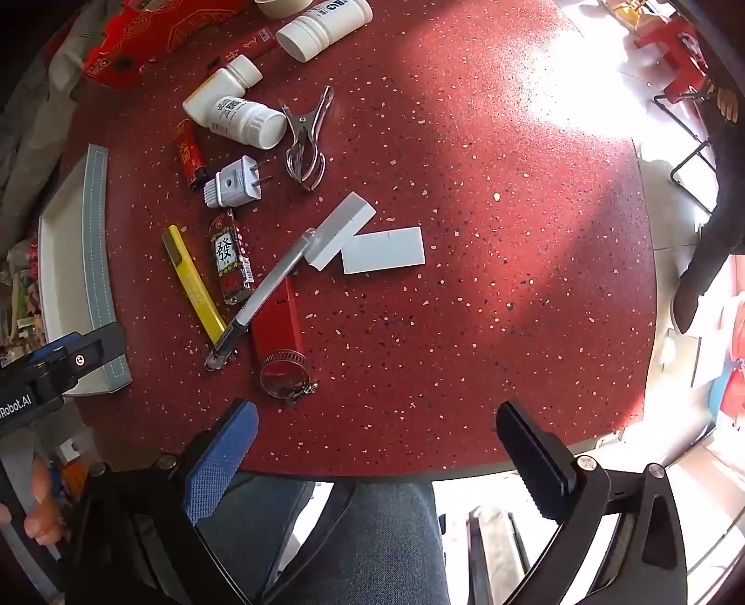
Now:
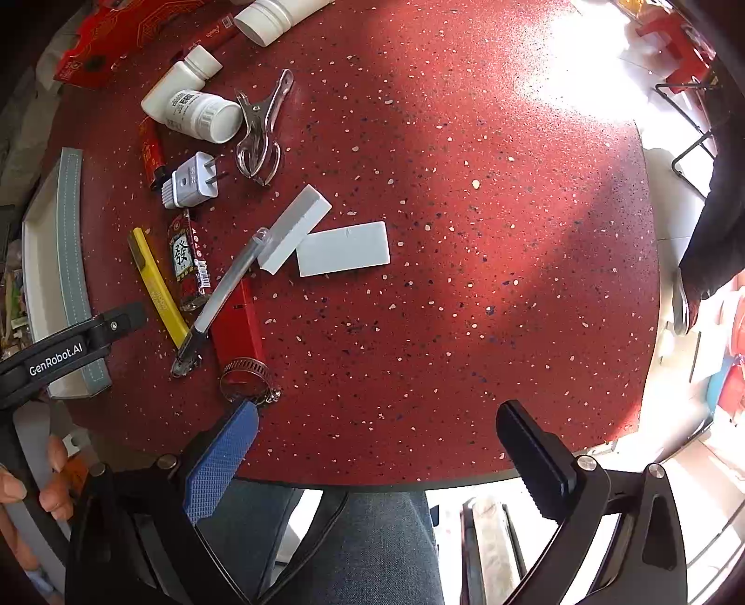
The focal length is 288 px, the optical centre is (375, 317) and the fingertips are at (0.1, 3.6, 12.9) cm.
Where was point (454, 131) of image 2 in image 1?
[478, 150]
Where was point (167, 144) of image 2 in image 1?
[206, 147]
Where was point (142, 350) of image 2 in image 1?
[170, 346]
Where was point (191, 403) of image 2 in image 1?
[219, 398]
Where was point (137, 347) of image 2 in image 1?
[164, 343]
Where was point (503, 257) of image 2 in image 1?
[520, 260]
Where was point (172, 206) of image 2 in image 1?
[215, 205]
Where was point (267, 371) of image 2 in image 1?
[306, 363]
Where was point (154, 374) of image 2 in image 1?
[182, 370]
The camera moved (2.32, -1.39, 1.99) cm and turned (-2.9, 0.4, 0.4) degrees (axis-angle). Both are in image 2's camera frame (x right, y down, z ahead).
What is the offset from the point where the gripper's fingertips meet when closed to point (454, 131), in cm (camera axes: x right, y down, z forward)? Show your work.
In image 1: (478, 150)
Lens distortion: too large to triangulate
Depth ≈ 14.8 cm
Right of the camera ≈ 5.0 cm
Down from the camera ≈ -11.7 cm
Offset = (right, down, depth) - fingertips = (5.0, -11.7, 14.8) - (0.1, 3.6, 12.9) = (4.9, -15.3, 1.9) cm
Would the fingertips close on that exact spot? no
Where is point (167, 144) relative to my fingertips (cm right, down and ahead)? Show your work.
In image 1: (206, 147)
Lens distortion: too large to triangulate
Depth ≈ 15.7 cm
Right of the camera ≈ -17.1 cm
Down from the camera ≈ -14.3 cm
Offset = (right, down, depth) - fingertips = (-17.1, -14.3, 15.7) - (0.1, 3.6, 12.9) = (-17.2, -17.9, 2.8) cm
Would the fingertips close on that exact spot? no
